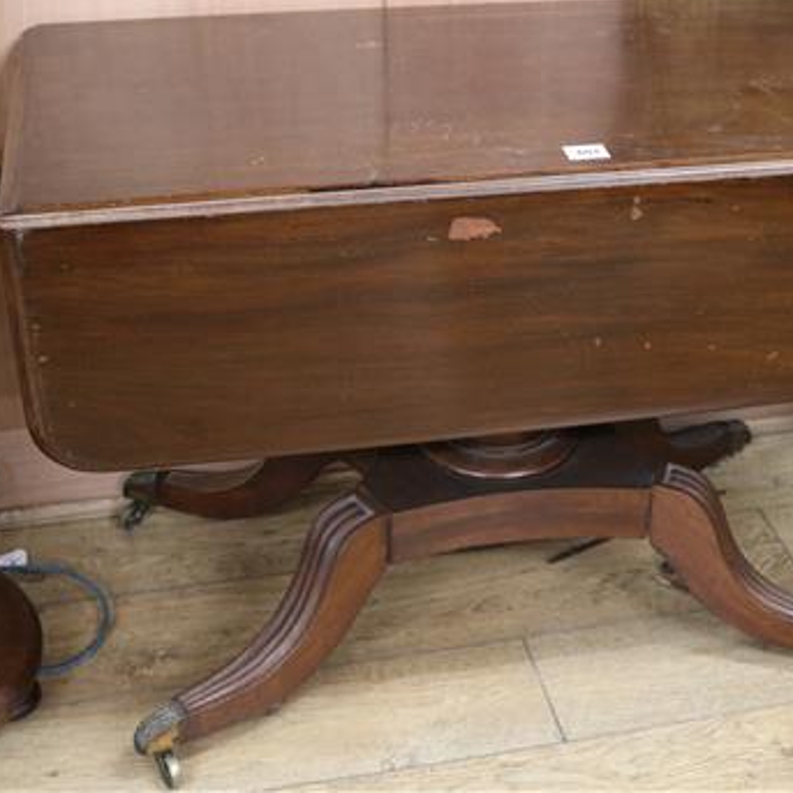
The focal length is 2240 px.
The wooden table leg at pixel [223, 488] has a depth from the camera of 9.1 feet.
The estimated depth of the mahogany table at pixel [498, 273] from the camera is 7.2 feet.
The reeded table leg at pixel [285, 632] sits 8.1 feet from the camera.
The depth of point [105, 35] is 8.0 feet.
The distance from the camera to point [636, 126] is 7.4 feet.
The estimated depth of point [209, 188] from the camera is 7.0 feet.
